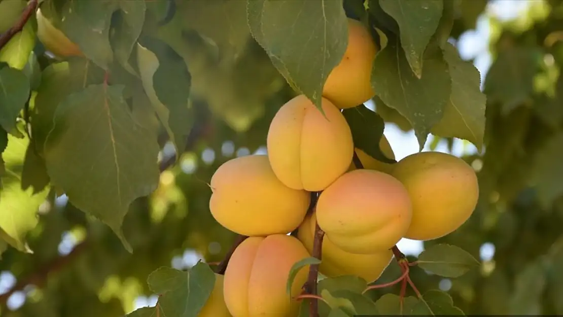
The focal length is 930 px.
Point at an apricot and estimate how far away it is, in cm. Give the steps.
Pixel: (254, 199)
Opposite edges: (211, 179), (303, 218)
Span in the image = sqrt((303 - 211)**2 + (218 - 179)**2) = 100 px
Real span ~ 4.8 cm
Distance from the camera = focal length * real span / span in the image = 930 * 4.8 / 100 = 44.6 cm
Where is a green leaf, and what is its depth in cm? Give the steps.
Pixel: (101, 154)
Opposite edges: (82, 90), (129, 251)
Span in the image = sqrt((129 - 82)**2 + (251 - 90)**2) = 168 px
Real span ~ 8.8 cm
Distance from the camera = focal length * real span / span in the image = 930 * 8.8 / 168 = 48.7 cm
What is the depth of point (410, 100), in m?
0.437
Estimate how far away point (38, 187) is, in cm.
53.9
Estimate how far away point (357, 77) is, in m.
0.446
